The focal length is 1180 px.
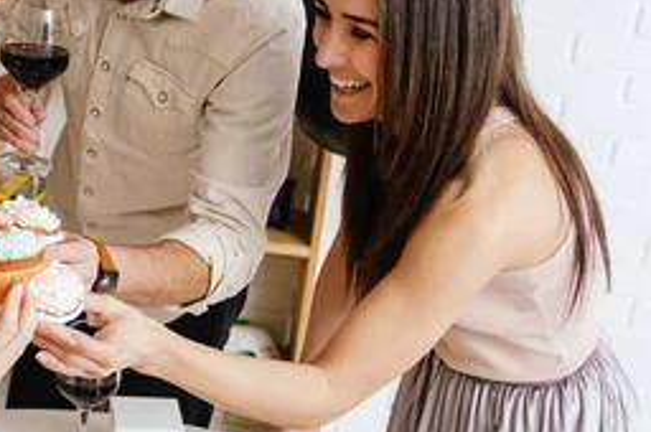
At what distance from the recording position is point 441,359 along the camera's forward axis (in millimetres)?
2132

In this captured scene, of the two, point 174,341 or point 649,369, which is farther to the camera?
point 649,369

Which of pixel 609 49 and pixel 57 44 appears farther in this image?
pixel 609 49

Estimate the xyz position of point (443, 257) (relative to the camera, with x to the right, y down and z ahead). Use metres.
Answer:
(0.17, 0.06, 1.81)

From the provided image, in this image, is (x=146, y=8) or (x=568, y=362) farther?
(x=146, y=8)

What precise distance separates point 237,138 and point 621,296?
1.84 m

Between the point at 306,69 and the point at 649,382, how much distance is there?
188 centimetres

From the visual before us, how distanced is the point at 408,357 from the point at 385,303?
0.10m

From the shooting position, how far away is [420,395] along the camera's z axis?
7.11 ft

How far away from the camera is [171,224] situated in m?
2.65

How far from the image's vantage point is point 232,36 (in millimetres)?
2431

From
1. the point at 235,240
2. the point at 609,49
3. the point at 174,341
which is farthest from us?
the point at 609,49

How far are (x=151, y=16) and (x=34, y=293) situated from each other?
99 centimetres

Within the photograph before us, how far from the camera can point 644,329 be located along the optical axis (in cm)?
388

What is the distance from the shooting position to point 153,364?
1774 mm

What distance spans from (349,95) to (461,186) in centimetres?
28

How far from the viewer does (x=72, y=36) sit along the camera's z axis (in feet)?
8.56

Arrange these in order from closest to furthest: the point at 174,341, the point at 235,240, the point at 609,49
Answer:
the point at 174,341 < the point at 235,240 < the point at 609,49

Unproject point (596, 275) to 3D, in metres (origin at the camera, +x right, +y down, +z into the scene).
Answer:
(0.44, 0.10, 2.02)

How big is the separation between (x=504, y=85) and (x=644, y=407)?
89.6 inches

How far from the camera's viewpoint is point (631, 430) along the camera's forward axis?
7.09 ft

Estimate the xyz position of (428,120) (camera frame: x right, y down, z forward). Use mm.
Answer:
(155, -147, 1859)

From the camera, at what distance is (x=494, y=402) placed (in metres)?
2.07
